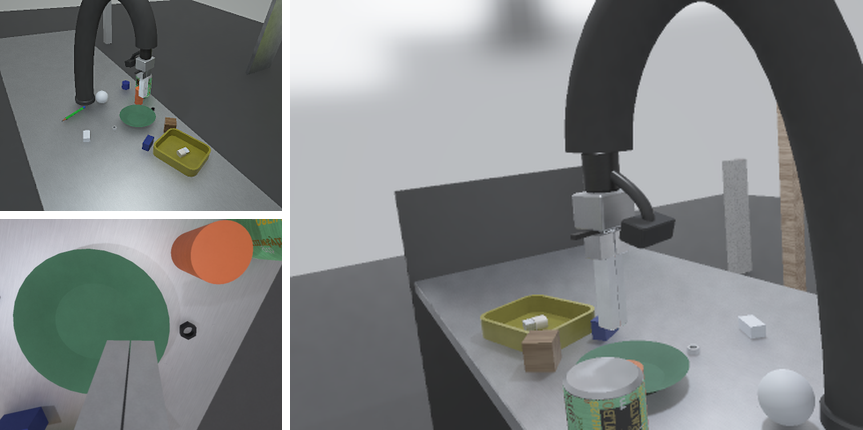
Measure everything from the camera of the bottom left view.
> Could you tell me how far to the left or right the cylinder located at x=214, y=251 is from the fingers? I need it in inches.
right 2.0 in
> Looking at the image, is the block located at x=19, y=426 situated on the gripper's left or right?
left
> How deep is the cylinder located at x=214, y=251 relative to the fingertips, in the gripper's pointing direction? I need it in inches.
0.5 in
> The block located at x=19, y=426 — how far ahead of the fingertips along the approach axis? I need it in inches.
2.7 in
